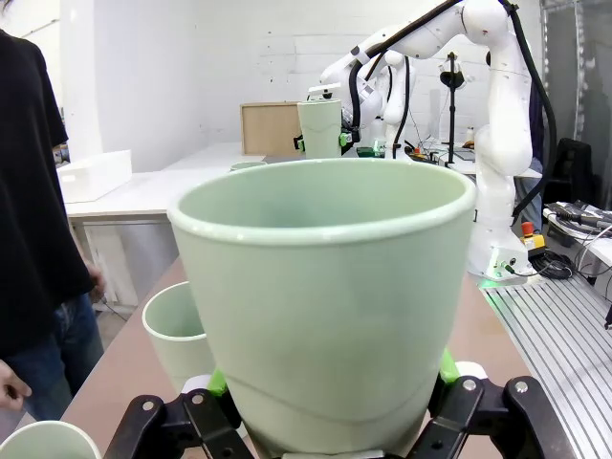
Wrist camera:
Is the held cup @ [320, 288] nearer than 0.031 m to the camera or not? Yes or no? no
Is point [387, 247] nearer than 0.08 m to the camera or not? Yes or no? yes
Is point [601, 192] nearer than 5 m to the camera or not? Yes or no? yes
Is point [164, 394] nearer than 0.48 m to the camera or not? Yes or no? yes
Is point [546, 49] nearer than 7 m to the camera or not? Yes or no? yes
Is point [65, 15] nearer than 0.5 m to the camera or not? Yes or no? no
